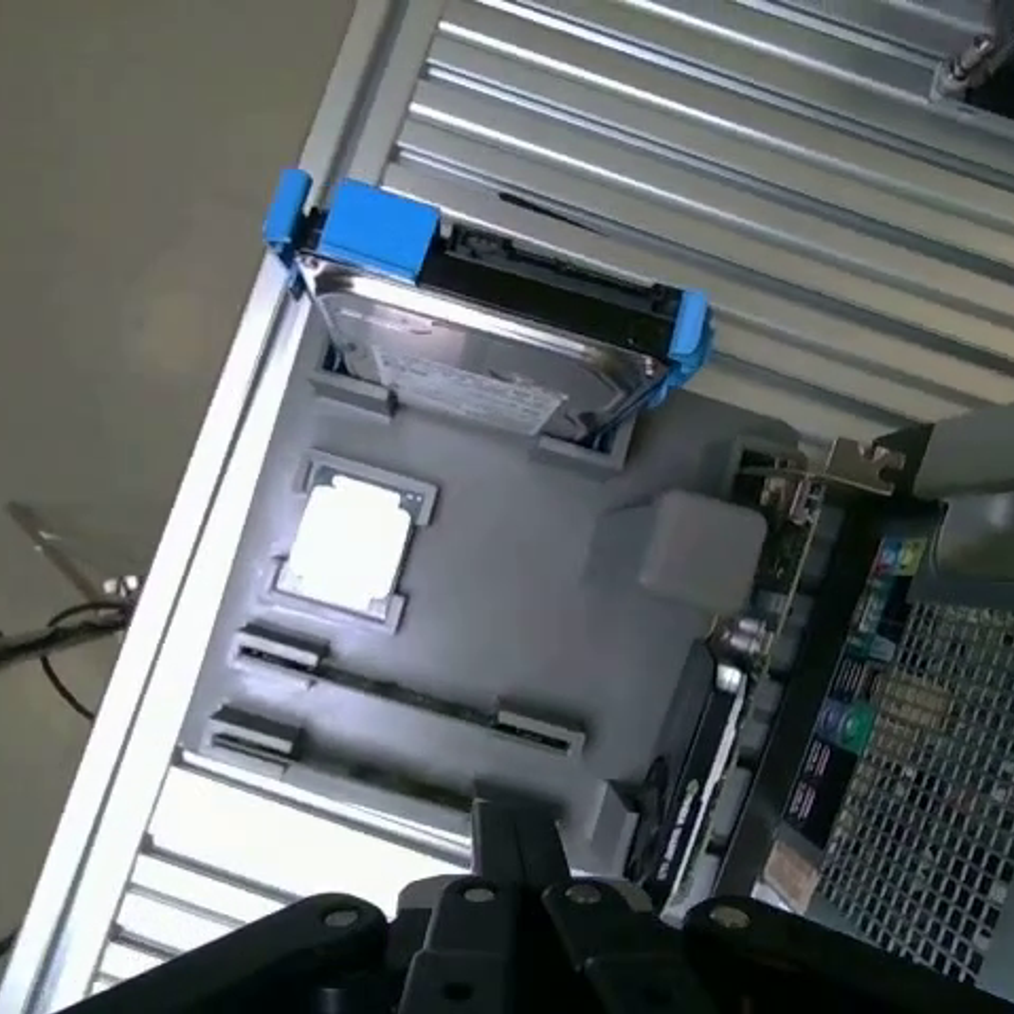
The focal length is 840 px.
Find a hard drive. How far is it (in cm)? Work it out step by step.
Pixel: (487, 333)
Edge pixels: (290, 263), (668, 388)
Apparent size = sqrt((668 - 290)**2 + (388 - 263)**2) = 398 px
Actual size ~ 10.6 cm
Distance from the camera = focal length * actual size / apparent size = 840 * 10.6 / 398 = 22.4 cm
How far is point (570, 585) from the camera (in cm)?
35.0
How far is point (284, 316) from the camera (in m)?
0.37
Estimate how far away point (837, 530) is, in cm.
35.6
